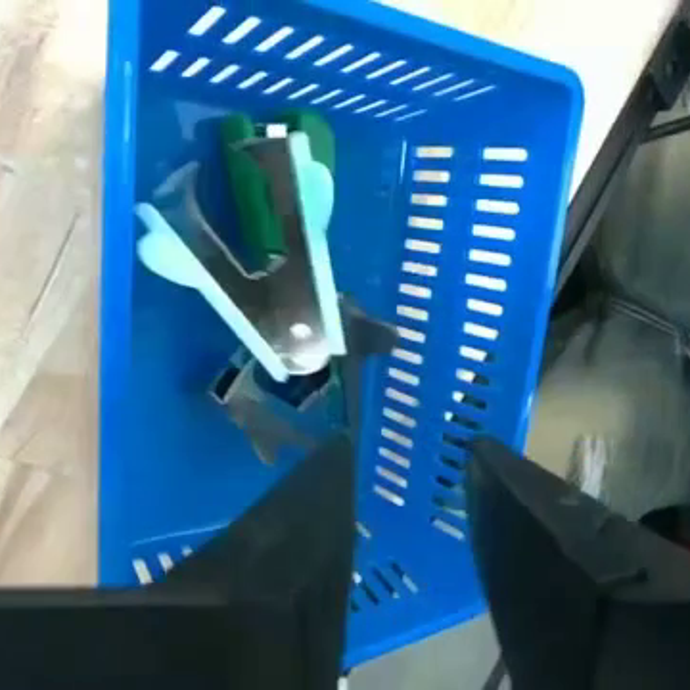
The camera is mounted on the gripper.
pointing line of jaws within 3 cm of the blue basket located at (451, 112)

no

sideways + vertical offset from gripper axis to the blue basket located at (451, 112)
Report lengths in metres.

0.015 m to the right / 0.059 m up

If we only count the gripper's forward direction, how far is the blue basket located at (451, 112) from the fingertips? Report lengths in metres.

approx. 0.083 m

